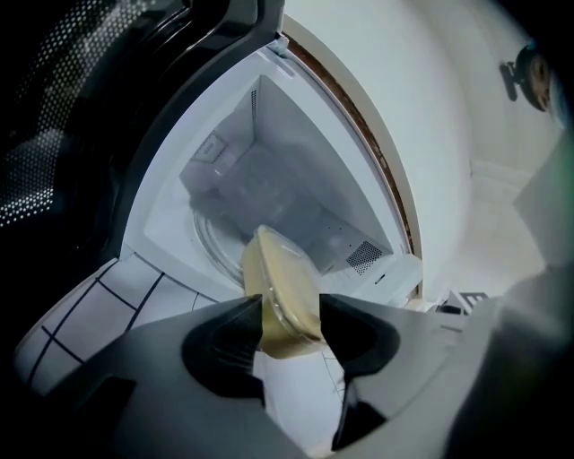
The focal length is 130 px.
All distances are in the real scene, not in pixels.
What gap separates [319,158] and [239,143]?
203mm

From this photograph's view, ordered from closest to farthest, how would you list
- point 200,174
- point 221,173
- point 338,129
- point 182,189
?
point 338,129 < point 182,189 < point 200,174 < point 221,173

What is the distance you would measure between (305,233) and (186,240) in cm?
31.7

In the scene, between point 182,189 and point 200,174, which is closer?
point 182,189

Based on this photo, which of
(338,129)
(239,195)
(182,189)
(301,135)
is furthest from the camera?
(239,195)

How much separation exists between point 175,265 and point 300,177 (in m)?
0.317

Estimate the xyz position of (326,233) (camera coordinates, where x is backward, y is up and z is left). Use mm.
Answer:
(-336, -11, -94)

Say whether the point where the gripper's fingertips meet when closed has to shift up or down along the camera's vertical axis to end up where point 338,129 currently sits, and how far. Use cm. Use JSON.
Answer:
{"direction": "up", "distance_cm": 13.9}

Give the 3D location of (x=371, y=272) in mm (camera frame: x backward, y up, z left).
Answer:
(-195, -71, -135)

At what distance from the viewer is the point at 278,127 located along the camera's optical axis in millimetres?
154

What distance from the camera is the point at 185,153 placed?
0.084m

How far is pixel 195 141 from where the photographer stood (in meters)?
0.084

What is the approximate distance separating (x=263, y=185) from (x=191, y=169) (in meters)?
0.196

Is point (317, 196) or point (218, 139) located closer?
point (218, 139)

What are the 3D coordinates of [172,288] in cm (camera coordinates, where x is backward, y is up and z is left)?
(-12.2, -6.9, 13.5)

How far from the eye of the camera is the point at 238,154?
0.284 metres

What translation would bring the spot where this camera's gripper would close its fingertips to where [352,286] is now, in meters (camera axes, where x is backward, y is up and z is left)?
(-0.096, -0.043, -0.100)

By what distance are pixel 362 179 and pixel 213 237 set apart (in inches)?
7.58

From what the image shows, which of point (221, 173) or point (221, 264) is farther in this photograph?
point (221, 173)

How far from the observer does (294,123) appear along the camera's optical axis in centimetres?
11.5

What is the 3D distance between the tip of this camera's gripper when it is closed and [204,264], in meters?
0.105

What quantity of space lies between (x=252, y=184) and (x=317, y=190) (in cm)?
16.9

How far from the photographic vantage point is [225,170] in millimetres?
294

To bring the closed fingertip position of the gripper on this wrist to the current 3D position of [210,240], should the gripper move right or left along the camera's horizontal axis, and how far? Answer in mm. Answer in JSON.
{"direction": "left", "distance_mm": 108}

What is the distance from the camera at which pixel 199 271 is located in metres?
0.125

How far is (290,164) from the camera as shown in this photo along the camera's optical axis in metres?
0.307

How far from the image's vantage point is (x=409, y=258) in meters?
0.188
